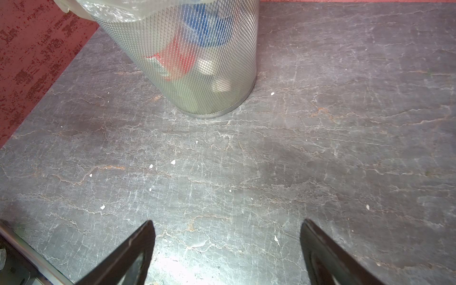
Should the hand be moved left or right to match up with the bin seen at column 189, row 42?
Left, I think.
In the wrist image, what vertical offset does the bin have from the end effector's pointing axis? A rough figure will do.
97 mm up in the tool frame.
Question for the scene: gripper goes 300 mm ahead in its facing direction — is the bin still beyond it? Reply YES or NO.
NO
